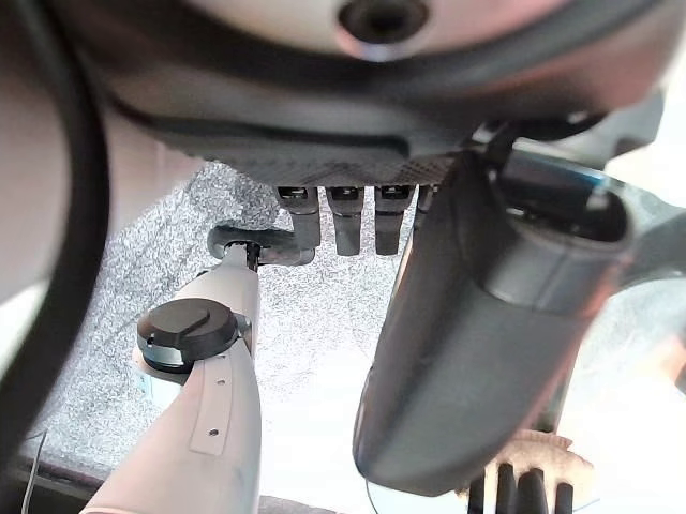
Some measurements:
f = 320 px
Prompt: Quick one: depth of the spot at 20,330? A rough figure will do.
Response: Roughly 3 in from the viewpoint.

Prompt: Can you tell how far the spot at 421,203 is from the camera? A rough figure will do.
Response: Roughly 6 in.

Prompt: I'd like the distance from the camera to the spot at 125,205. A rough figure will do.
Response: The depth is 4 in.

